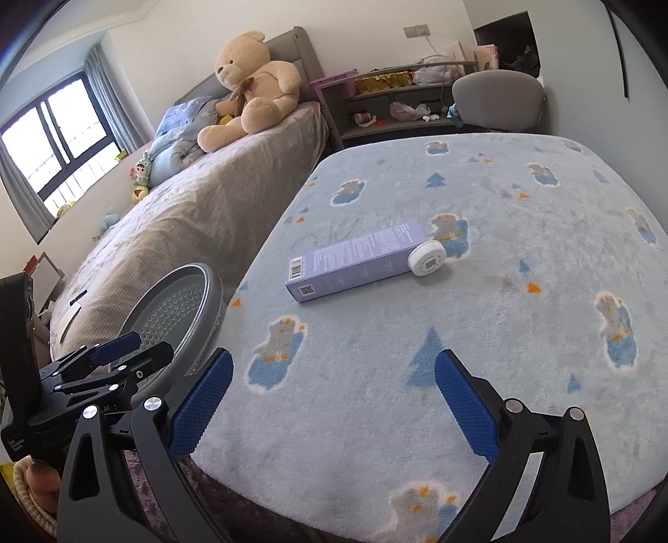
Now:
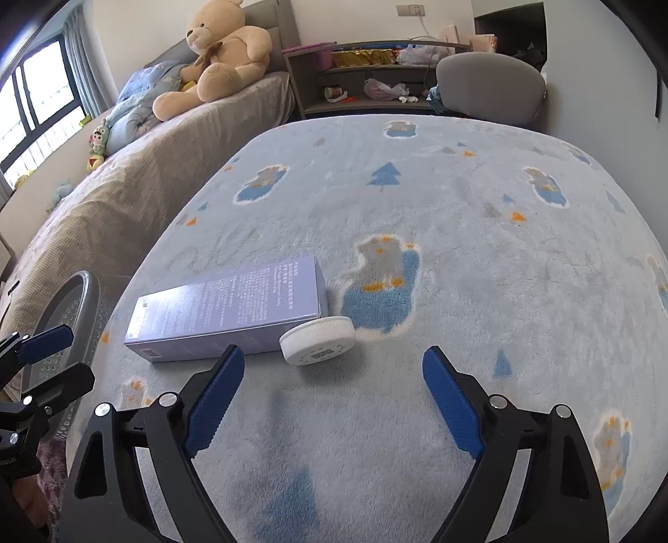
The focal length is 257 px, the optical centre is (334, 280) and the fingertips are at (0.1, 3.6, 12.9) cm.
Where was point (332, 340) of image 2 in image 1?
[437, 250]
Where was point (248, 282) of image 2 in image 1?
[381, 235]
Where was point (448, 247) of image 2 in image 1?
[482, 215]
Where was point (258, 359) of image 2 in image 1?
[388, 281]
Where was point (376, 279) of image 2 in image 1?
[446, 235]
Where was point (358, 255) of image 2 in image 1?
[432, 225]
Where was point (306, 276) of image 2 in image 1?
[414, 228]
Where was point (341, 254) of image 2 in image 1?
[422, 225]
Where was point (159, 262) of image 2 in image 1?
[280, 246]
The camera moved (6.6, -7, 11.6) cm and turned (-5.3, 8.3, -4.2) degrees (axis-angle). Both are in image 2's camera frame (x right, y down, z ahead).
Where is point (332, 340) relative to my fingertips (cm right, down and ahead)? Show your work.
Same point in image 1: (437, 250)
Lens distortion: small
Corrected for the turn = (437, 250) rotated by (5.3, -8.3, 4.2) degrees = (400, 234)
Disparity in y = 234 - 340 = -106 px
Pixels from centre = 234 - 280 = -46 px
Depth = (focal length * move down - pixels from centre * move ahead) / disparity = (257 * (-7) - (-46) * 11.6) / (-106) = (-1799 - (-533.6)) / (-106) = -1265.4 / (-106) = 11.9 cm
Right of the camera = (x - centre x) * depth / focal length = (332 - 334) * 11.9 / 257 = -0.1 cm
Down from the camera = (y - centre y) * depth / focal length = (340 - 280) * 11.9 / 257 = 2.8 cm
From the fingertips = (right, down, depth) - fingertips = (-0.1, 2.8, 11.9) - (0.1, 3.6, 12.9) = (-0.2, -0.8, -1.0) cm
Would the fingertips close on that exact spot? yes
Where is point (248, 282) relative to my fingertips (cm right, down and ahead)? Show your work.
Same point in image 1: (381, 235)
Lens distortion: small
Corrected for the turn = (381, 235) rotated by (5.3, -8.3, 4.2) degrees = (348, 213)
Disparity in x = 348 - 248 = 100 px
Pixels from centre = 348 - 334 = 14 px
Depth = (focal length * move right - pixels from centre * move ahead) / disparity = (257 * 6.6 - 14 * 11.6) / 100 = (1696.2 - 162.4) / 100 = 1533.8 / 100 = 15.3 cm
Right of the camera ~ -5.4 cm
Down from the camera ~ 0.2 cm
From the fingertips = (right, down, depth) - fingertips = (-5.4, 0.2, 15.3) - (0.1, 3.6, 12.9) = (-5.5, -3.4, 2.4) cm
Would the fingertips close on that exact spot? no
